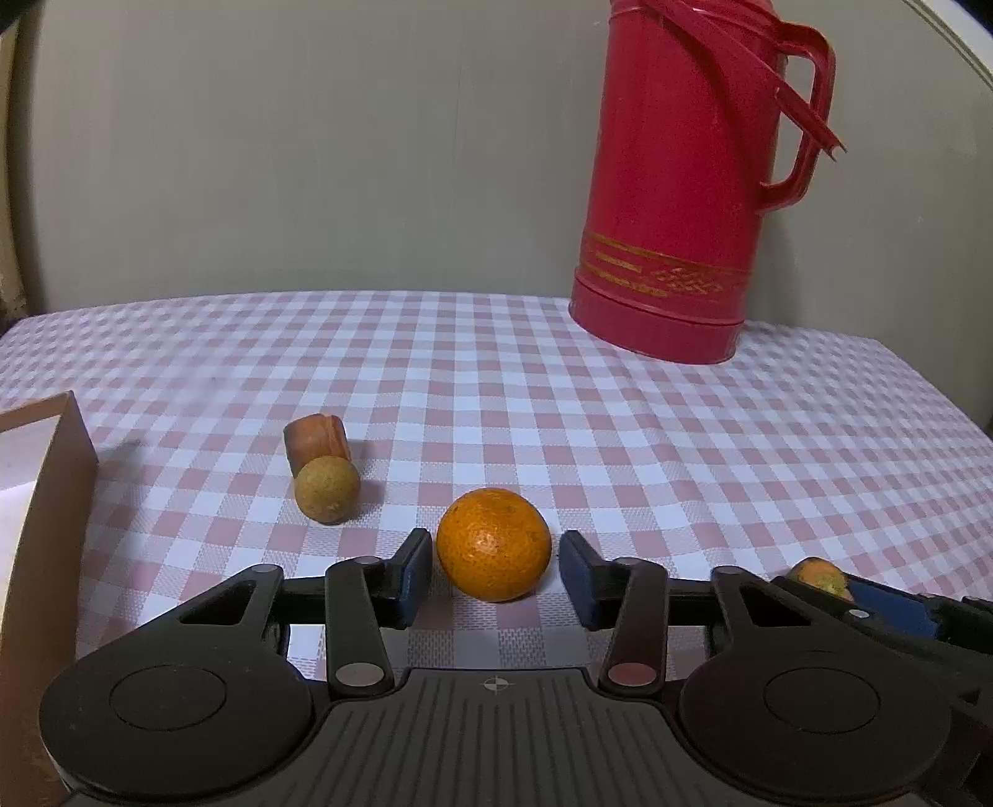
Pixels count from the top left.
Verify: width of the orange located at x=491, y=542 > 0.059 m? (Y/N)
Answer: N.
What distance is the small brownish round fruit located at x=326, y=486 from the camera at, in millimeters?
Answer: 163
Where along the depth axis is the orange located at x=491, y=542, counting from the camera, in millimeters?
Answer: 139
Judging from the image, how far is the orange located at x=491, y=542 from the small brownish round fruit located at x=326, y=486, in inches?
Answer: 2.6
